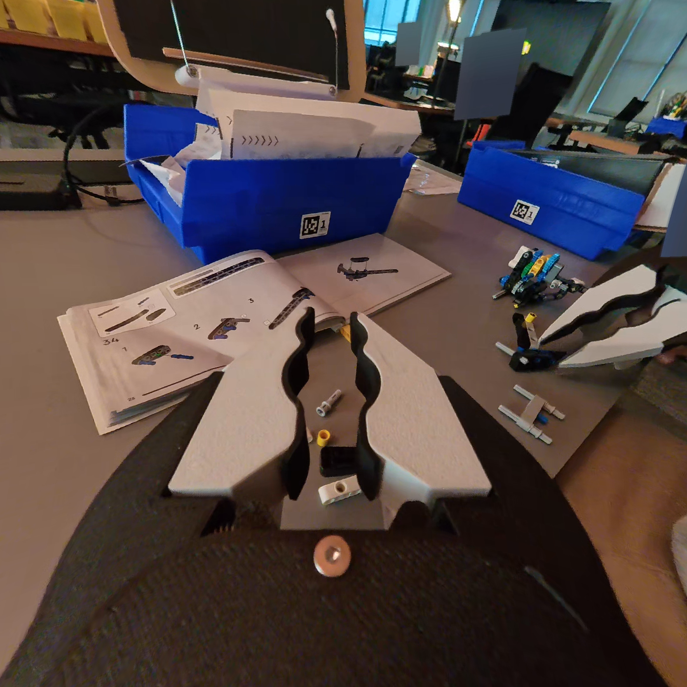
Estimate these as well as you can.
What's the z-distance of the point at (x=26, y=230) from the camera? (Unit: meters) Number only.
0.315
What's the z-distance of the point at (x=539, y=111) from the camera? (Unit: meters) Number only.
2.125
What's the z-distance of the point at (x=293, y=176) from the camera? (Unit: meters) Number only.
0.305
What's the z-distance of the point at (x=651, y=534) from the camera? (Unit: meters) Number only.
0.204
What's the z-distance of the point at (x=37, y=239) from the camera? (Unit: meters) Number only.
0.306
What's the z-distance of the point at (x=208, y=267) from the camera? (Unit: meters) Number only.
0.293
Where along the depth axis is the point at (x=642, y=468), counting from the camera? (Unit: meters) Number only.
0.234
